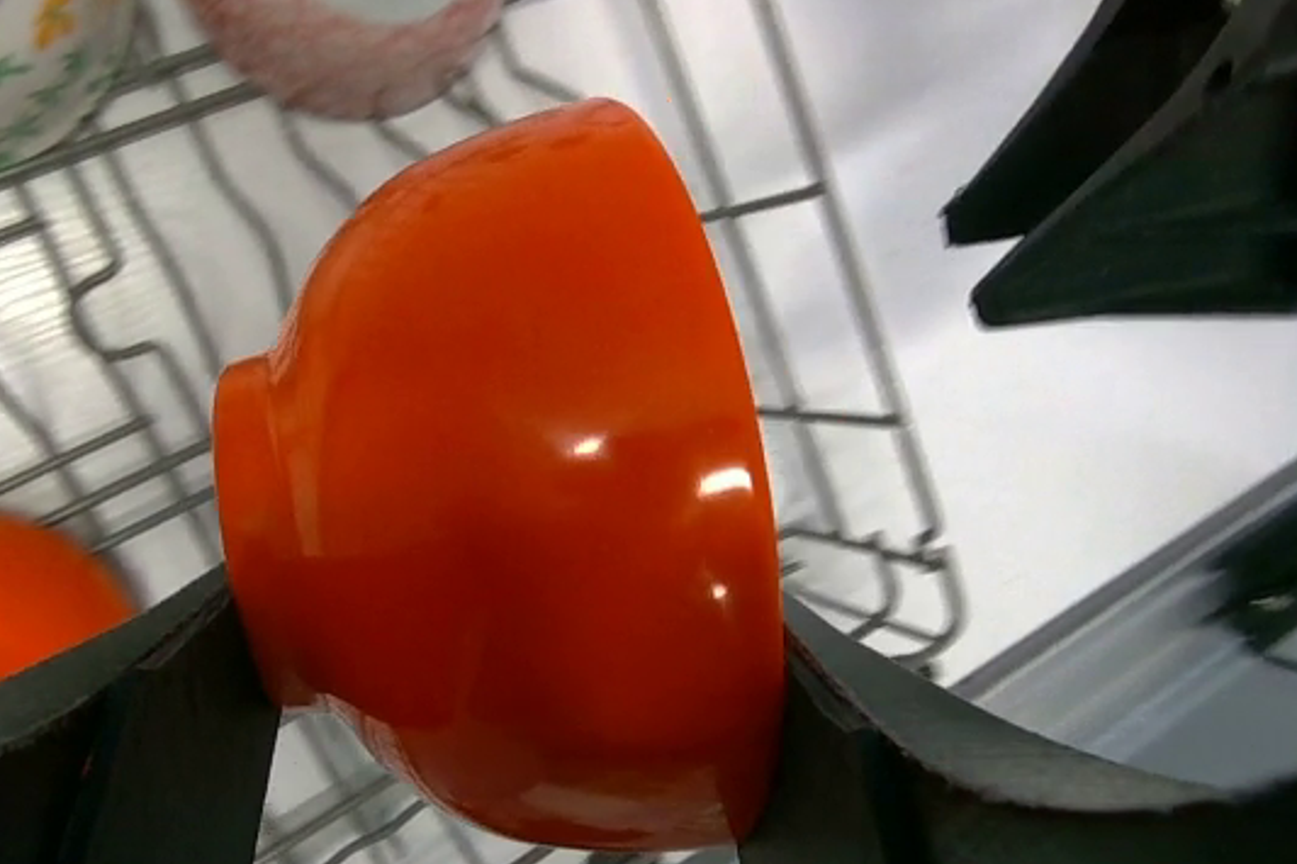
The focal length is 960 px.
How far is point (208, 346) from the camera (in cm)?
32.3
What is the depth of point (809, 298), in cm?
41.7
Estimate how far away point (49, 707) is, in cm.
8.3
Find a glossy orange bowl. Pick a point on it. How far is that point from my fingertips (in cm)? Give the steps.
Where the fingertips would meet: at (508, 572), depth ≈ 14.9 cm
Glossy orange bowl: at (492, 466), depth ≈ 9.7 cm
Forward = object depth − fingertip depth = 9.7 − 14.9 = -5.2 cm
Right of the fingertips ≈ 0.0 cm
Down from the fingertips ≈ -1.7 cm
Distance = √(forward² + right² + down²) = √((-5.2)² + 0.0² + (-1.7)²) = 5.5 cm
